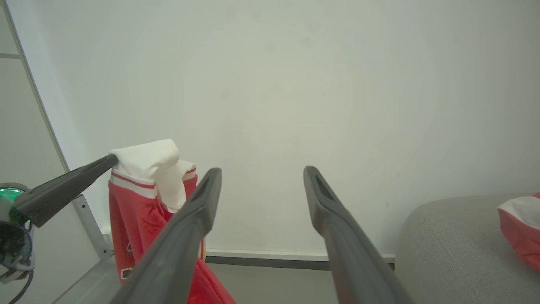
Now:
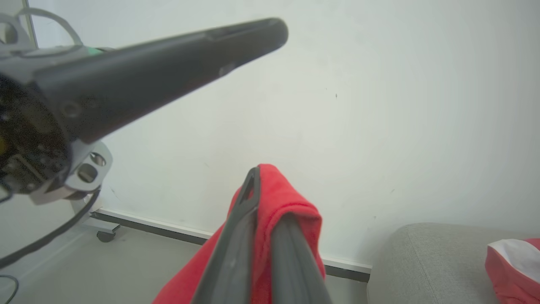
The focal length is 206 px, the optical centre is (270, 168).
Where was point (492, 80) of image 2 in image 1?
[470, 52]
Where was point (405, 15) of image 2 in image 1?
[374, 10]
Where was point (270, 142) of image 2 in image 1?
[271, 151]
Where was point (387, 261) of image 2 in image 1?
[407, 244]
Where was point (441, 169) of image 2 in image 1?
[441, 146]
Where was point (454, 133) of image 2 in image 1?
[445, 109]
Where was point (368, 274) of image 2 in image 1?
[392, 264]
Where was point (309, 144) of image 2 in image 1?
[308, 146]
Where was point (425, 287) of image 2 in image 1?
[447, 262]
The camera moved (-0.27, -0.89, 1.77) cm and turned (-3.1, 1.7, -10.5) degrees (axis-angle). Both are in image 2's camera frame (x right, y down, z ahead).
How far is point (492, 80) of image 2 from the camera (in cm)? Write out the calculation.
In image 1: (470, 52)
Lens distortion: too large to triangulate
Depth by eye ≈ 40.3 cm
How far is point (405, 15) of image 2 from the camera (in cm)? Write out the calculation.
In image 1: (374, 10)
Lens distortion: too large to triangulate
Depth by eye ≈ 41.1 cm
